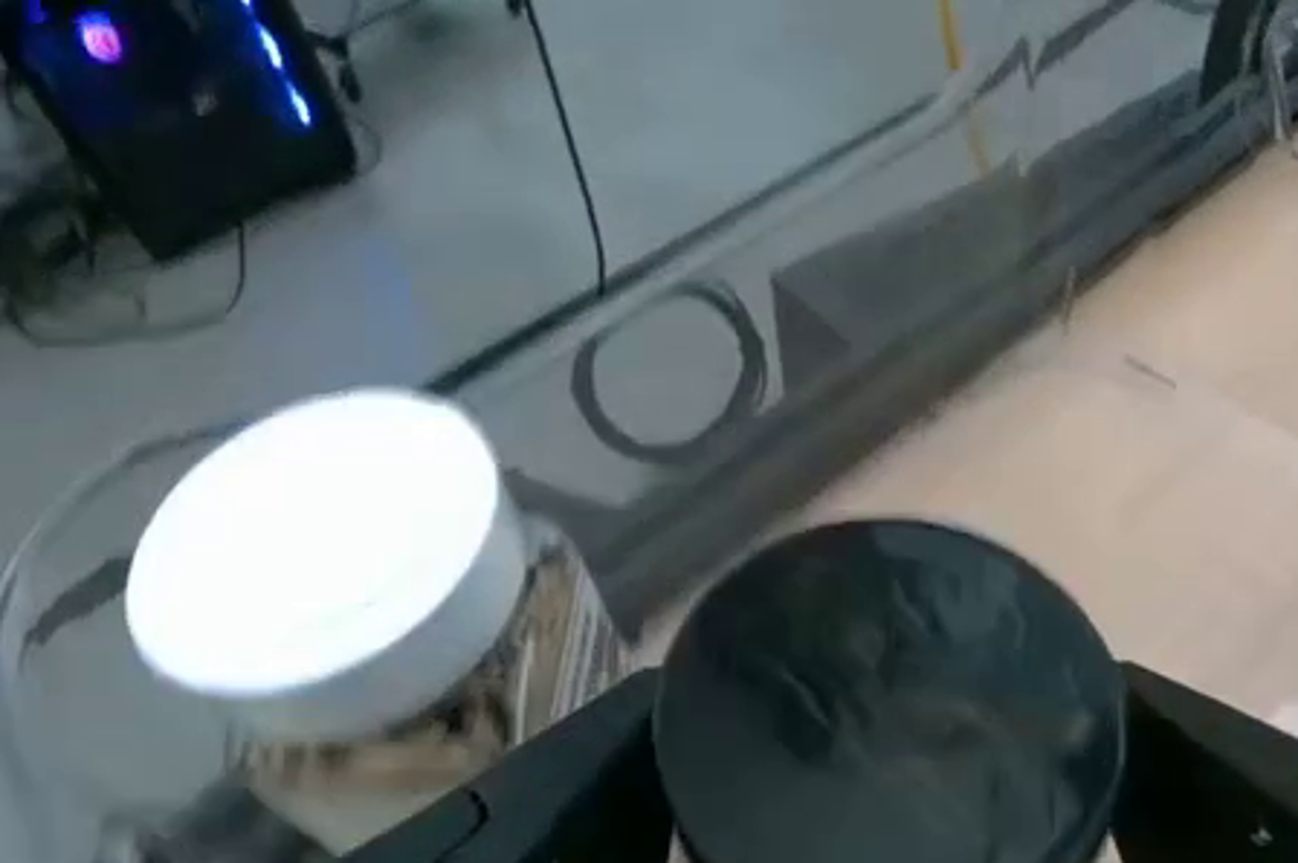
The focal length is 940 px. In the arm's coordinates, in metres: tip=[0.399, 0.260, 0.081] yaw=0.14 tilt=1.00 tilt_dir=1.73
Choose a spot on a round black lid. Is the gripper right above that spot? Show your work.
Round black lid: pixel (888, 734)
Where the gripper would land: (876, 693)
Gap right in the image: about -0.001 m
Gap up in the image: about -0.016 m
Image right, in the arm's axes = (cos(yaw), sin(yaw)) = (cos(0.14), sin(0.14)) = (0.990, 0.140)
Image up, in the arm's axes = (-sin(yaw), cos(yaw)) = (-0.140, 0.990)
Move = gap right * image right + gap up * image up = -0.001 * (0.990, 0.140) + (-0.016) * (-0.140, 0.990) = (0.001, -0.016) m
Goal = tip + move = (0.399, 0.260) + (0.001, -0.016) = (0.400, 0.244) m
Distance to move = sqrt(0.001^2 + (-0.016)^2) = 0.016 m
Lined up (within 0.02 m)? 0.016 < 0.02, so yes
